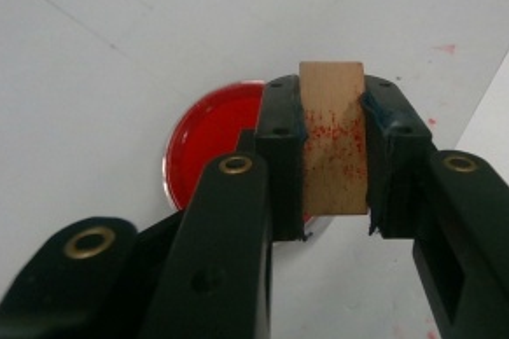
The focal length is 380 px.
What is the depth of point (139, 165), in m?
0.18
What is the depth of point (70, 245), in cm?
5.9
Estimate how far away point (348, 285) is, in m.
0.17
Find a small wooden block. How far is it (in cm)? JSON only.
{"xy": [331, 81], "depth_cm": 10.6}
